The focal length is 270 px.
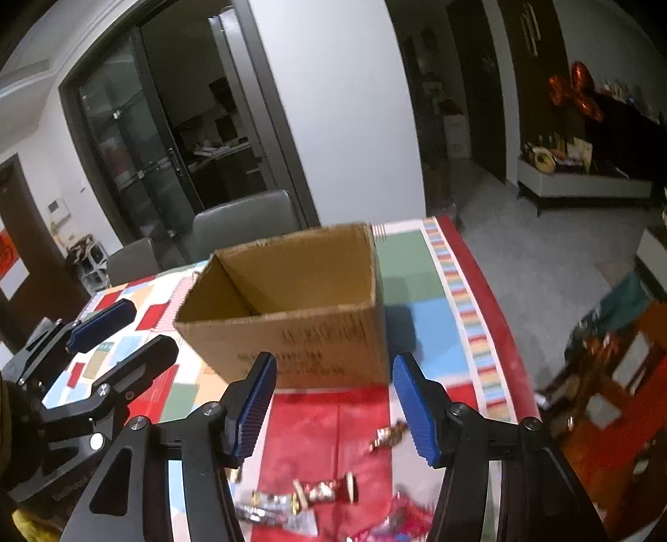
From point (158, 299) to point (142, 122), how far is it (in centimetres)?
137.4

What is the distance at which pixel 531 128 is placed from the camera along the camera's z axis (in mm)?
1555

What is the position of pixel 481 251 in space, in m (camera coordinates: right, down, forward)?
(0.962, -0.140, 1.550)

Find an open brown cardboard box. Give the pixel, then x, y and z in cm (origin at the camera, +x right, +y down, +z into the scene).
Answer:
(287,315), at (-4.1, 4.0, 23.1)

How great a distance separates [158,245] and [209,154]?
6.371 feet

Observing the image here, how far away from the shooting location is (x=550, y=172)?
4.589 feet

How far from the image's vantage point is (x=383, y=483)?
0.699 ft

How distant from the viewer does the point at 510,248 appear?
1493mm

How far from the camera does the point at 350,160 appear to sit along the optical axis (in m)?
1.263

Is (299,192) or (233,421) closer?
(233,421)

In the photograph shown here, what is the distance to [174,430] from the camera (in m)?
0.064

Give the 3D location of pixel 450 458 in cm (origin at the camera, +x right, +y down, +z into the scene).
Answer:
(3.5, 5.5, 5.8)

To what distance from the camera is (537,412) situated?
8.22 inches

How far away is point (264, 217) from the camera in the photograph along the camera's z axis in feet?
2.357

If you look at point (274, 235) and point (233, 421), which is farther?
point (274, 235)

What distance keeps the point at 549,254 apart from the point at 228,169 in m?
3.658

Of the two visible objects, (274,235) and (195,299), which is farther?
(274,235)

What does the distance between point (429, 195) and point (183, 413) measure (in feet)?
6.083
